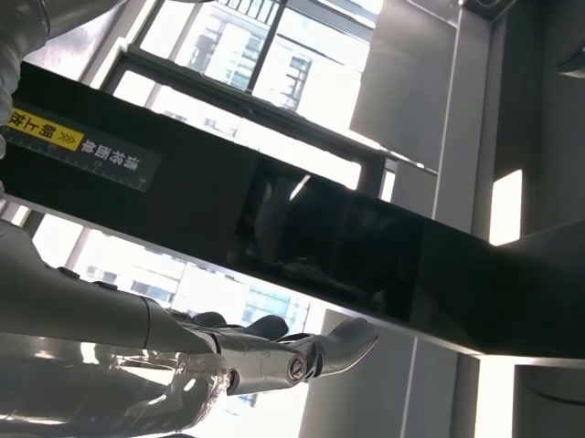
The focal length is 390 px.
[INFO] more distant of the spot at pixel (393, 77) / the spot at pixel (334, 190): The spot at pixel (393, 77).
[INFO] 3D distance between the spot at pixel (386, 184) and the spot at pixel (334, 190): 2.86 m.
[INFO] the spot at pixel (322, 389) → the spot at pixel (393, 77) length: 2.63 m.
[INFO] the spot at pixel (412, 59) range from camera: 3.61 m.
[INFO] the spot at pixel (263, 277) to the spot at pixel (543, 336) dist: 0.31 m.
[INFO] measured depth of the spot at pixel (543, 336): 0.44 m.
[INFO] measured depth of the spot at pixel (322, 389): 2.67 m.
